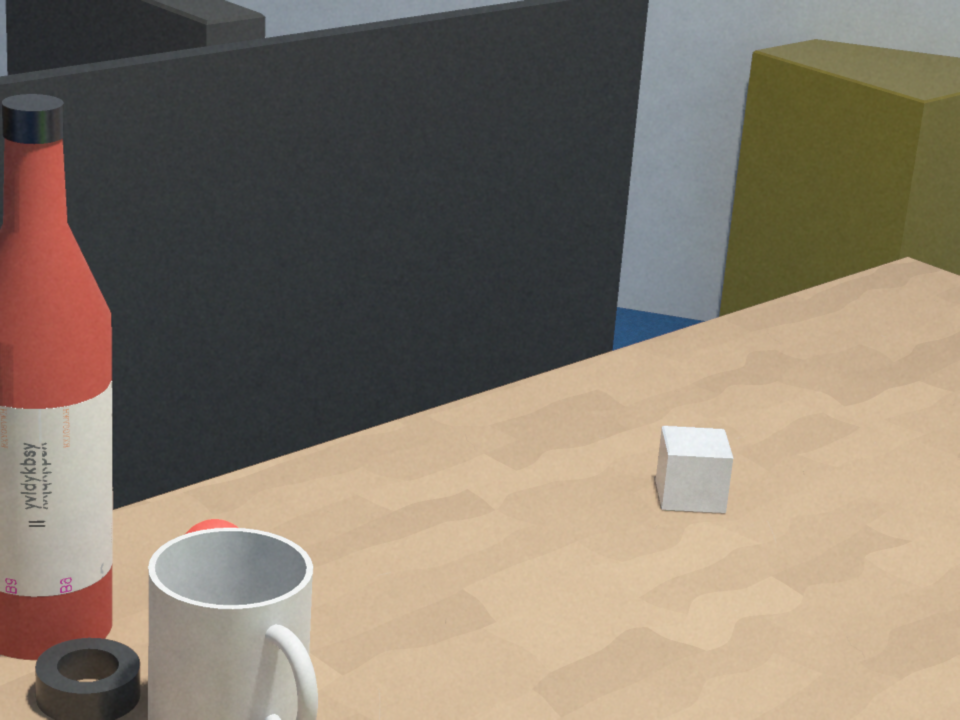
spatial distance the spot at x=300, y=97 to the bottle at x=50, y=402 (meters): 0.7
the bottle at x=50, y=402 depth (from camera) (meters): 1.0
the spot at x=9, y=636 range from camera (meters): 1.1
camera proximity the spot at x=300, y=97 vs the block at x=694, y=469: block at x=694, y=469
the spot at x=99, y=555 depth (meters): 1.1
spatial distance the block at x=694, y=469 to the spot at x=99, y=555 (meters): 0.4
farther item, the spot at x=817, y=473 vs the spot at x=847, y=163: spot at x=847, y=163
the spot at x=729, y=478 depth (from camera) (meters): 1.3
